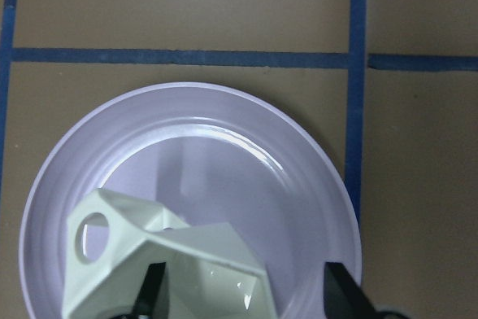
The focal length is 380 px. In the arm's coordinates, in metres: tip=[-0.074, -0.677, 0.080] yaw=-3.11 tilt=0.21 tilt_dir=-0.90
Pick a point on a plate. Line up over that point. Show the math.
Plate: pixel (207, 150)
Going straight down, the gripper lands at: (255, 241)
Error right in the image ≈ -0.029 m
Error up in the image ≈ 0.057 m
Image right, in the arm's axes = (cos(yaw), sin(yaw)) = (cos(-3.11), sin(-3.11)) = (-1.000, -0.032)
Image up, in the arm's axes = (-sin(yaw), cos(yaw)) = (0.032, -1.000)
Move = error right × image right + error up × image up = -0.029 × (-1.000, -0.032) + 0.057 × (0.032, -1.000) = (0.031, -0.056) m
Target = tip + move = (-0.074, -0.677) + (0.031, -0.056) = (-0.043, -0.733) m
Distance to move = √(0.031² + (-0.056)²) = 0.064 m
Lined up before moving (within 0.02 m)? 0.064 ≥ 0.02, so no
